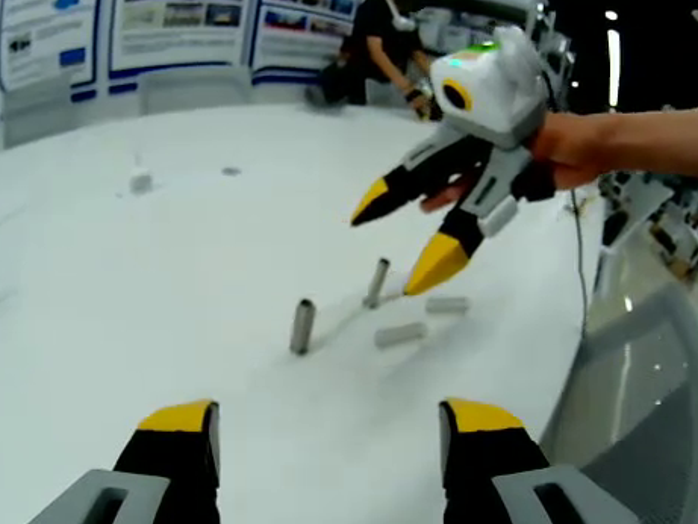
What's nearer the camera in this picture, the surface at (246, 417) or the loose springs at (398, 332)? the surface at (246, 417)
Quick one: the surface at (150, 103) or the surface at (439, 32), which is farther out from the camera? the surface at (439, 32)
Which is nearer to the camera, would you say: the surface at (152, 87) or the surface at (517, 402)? the surface at (517, 402)
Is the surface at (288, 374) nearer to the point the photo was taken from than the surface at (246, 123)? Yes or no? yes
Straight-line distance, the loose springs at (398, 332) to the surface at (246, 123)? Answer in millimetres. 781 millimetres
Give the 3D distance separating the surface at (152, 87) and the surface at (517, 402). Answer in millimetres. 1181 millimetres
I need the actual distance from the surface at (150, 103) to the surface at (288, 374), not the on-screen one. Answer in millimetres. 1021 millimetres
